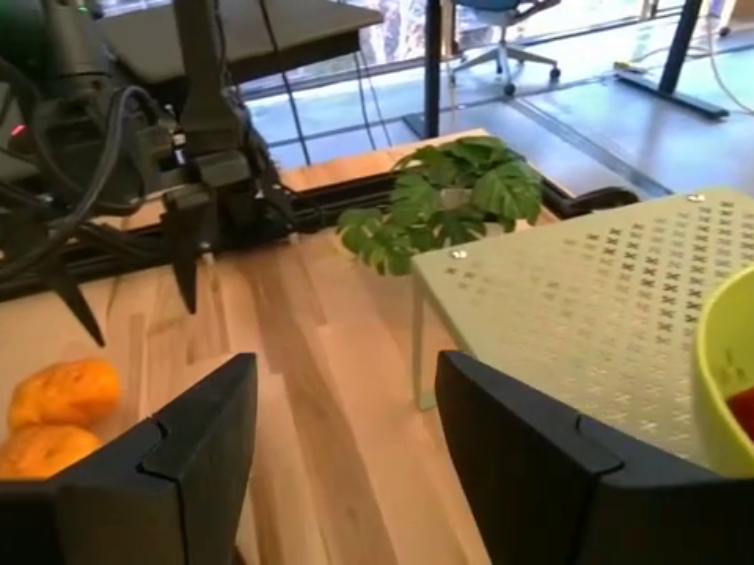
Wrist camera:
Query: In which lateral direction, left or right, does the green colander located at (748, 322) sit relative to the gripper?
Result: Right
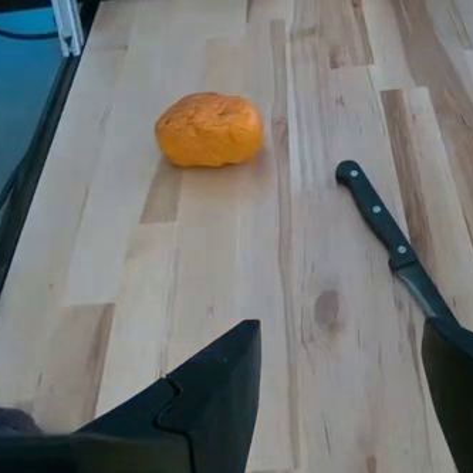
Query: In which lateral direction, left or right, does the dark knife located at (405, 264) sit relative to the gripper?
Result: Right
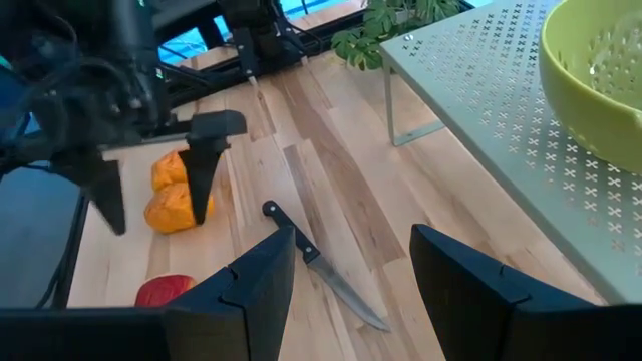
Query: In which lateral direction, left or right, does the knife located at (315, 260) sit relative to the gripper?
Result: Left
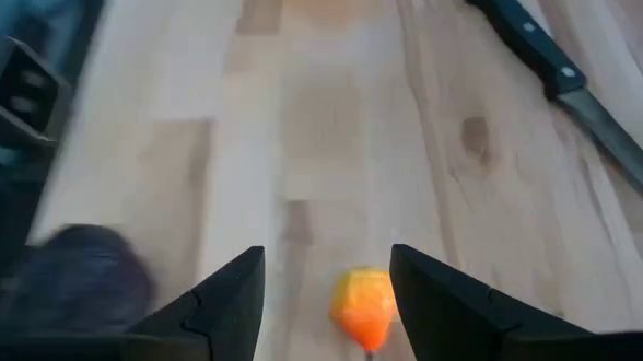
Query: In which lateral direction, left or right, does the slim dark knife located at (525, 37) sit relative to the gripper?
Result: Right
